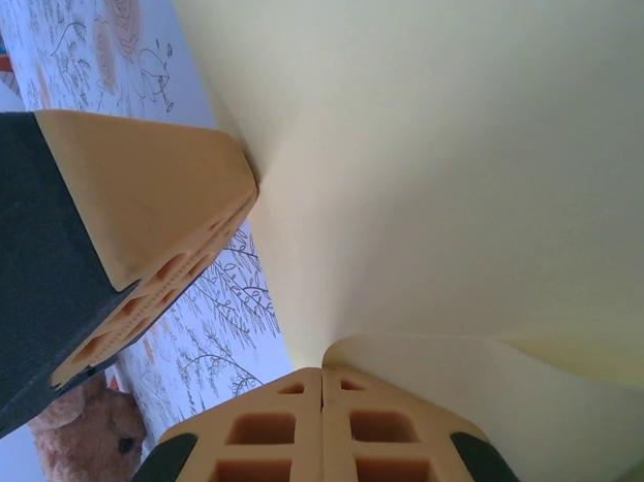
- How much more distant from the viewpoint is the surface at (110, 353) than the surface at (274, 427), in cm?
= 2.7
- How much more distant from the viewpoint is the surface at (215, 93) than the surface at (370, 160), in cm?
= 3.5
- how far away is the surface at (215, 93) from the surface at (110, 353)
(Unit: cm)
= 7.0
